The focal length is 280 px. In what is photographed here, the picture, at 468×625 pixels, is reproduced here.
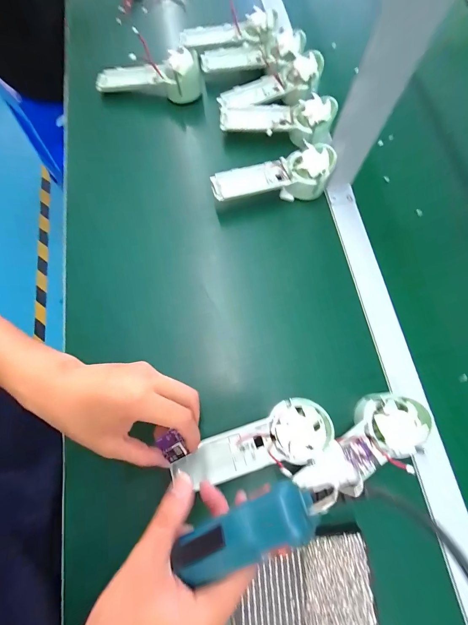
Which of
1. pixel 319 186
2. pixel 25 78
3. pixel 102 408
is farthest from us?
pixel 25 78

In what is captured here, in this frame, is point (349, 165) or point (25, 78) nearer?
point (349, 165)

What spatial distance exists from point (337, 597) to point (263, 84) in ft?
2.219

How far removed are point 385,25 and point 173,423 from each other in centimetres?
44.6

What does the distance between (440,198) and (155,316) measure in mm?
789

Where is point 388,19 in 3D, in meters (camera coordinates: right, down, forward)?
(0.157, -0.297, 0.284)

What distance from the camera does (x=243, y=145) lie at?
47.2 centimetres

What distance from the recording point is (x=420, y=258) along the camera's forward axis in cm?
60.7

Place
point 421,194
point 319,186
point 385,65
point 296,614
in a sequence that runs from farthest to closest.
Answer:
point 421,194 → point 319,186 → point 385,65 → point 296,614

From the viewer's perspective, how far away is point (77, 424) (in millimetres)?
230

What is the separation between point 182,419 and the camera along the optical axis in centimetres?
23.8

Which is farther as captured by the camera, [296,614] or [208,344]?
[208,344]

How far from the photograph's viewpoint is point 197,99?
49.7 centimetres

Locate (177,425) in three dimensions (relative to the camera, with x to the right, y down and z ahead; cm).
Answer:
(-4.8, 9.6, 23.8)

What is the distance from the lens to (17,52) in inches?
27.26

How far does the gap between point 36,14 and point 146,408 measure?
2.658 feet

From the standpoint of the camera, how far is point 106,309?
0.864 meters

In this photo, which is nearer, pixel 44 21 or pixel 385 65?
pixel 385 65

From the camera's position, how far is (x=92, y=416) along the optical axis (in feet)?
0.742

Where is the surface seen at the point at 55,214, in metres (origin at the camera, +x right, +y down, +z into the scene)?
(-0.803, -0.438, 1.255)

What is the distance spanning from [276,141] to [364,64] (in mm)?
155

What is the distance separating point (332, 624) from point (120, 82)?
772 millimetres

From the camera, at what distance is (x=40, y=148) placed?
3.535 ft
